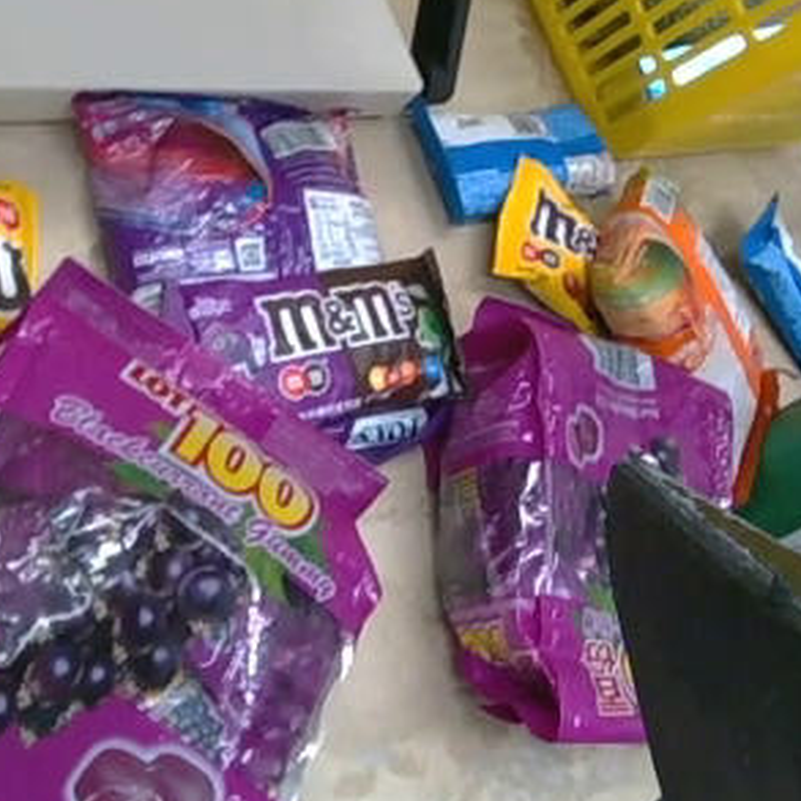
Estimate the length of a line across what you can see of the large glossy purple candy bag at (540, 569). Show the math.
Physical span ≈ 16.2 cm
Opposite edges: (491, 711), (620, 344)
Apparent span = √((620 - 491)² + (711 - 344)²) = 389 px
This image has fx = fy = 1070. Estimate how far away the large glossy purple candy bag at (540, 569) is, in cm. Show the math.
Depth = focal length · physical span / apparent span = 1070 · 16.2 / 389 = 44.6 cm
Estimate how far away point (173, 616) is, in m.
0.270
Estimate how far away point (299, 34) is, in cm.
45.4
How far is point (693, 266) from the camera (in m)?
0.538
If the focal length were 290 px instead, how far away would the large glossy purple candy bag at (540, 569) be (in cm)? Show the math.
Depth = focal length · physical span / apparent span = 290 · 16.2 / 389 = 12.1 cm
